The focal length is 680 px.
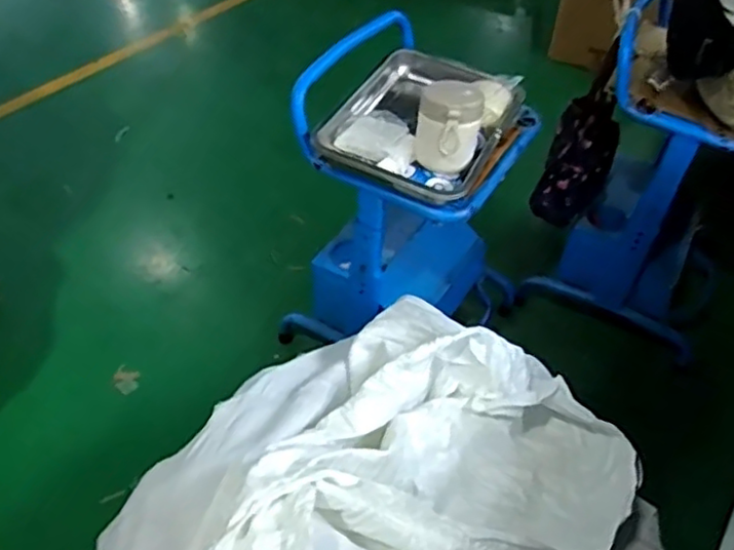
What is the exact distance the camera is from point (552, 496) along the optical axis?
3.060ft

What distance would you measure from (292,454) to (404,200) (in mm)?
507

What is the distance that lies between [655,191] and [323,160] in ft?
2.214

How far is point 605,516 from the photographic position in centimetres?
87.7

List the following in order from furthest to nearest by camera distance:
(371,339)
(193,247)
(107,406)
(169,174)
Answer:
1. (169,174)
2. (193,247)
3. (107,406)
4. (371,339)

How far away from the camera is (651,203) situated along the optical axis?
136.2 cm

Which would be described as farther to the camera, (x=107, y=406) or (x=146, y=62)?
(x=146, y=62)

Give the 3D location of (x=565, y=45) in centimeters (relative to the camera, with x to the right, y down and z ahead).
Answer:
(76.3, -88.3, 263.6)

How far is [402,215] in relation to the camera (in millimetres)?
1463

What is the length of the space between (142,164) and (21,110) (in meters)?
0.536

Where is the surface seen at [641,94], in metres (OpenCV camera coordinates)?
(0.526, -0.346, 1.315)

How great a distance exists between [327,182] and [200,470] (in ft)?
4.315

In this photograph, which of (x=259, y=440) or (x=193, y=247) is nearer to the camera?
(x=259, y=440)

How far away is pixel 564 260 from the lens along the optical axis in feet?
5.349

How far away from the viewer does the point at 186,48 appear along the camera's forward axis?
2613 millimetres

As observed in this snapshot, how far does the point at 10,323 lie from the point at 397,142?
0.978 meters

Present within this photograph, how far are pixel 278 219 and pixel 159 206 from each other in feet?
1.078

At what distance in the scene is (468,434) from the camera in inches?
38.53

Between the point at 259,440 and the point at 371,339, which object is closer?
the point at 259,440

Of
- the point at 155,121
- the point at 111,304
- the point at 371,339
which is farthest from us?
the point at 155,121

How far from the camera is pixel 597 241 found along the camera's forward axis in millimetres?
1578

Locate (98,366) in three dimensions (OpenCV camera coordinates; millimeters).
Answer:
(-577, 197, 1468)

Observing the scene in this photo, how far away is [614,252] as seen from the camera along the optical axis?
155.7 centimetres
